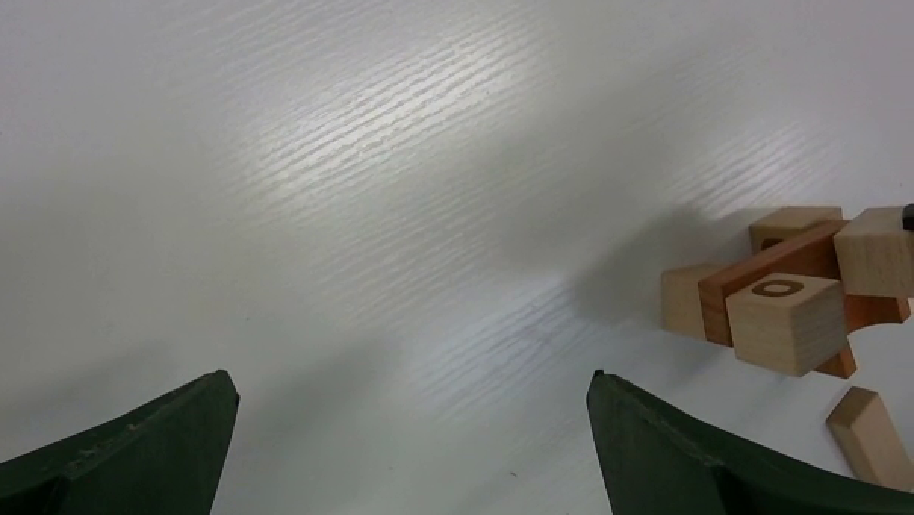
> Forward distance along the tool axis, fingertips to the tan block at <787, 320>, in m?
0.059 m.
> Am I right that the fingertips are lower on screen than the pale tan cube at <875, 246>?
Yes.
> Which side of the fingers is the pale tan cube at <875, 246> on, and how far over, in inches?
Right 7.6 in.
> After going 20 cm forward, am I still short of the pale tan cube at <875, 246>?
No.
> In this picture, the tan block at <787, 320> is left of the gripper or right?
Right.
